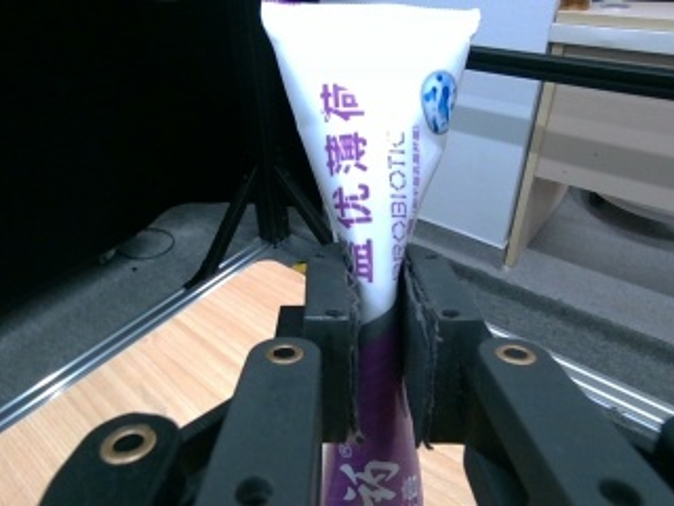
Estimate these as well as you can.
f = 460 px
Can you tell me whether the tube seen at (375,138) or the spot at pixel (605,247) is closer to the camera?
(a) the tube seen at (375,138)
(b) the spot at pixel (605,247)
a

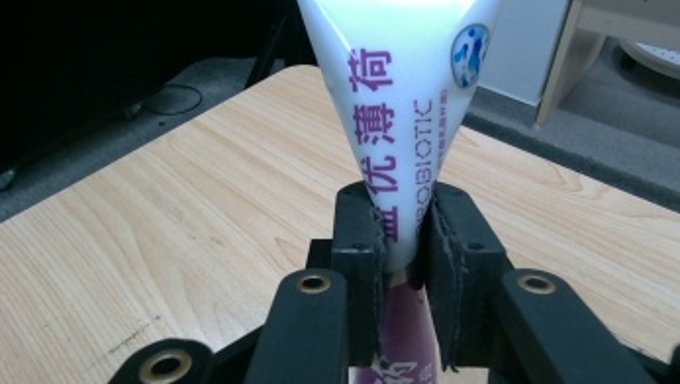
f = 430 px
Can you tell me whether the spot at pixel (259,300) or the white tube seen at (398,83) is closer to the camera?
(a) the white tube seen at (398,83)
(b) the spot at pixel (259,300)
a

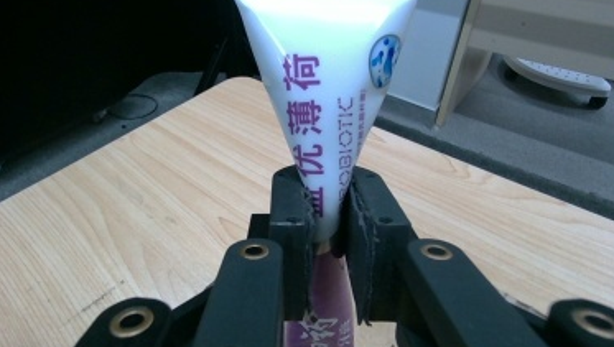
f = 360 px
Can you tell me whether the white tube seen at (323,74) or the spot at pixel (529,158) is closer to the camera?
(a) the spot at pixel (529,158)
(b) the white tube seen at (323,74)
b

